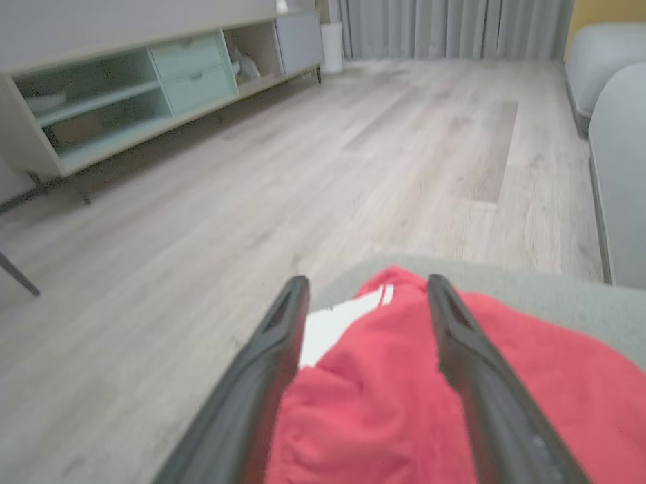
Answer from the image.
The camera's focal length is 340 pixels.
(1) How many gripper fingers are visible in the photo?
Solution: There are two gripper fingers visible.
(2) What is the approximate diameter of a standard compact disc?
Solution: About 12 centimetres
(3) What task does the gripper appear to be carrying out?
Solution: The gripper appears to be handling or picking up a piece of red clothing or cloth.
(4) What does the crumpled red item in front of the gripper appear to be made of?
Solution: Fabric
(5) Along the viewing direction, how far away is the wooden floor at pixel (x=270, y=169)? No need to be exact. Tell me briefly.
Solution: The camera is 5 ft from the wooden floor at pixel (x=270, y=169).
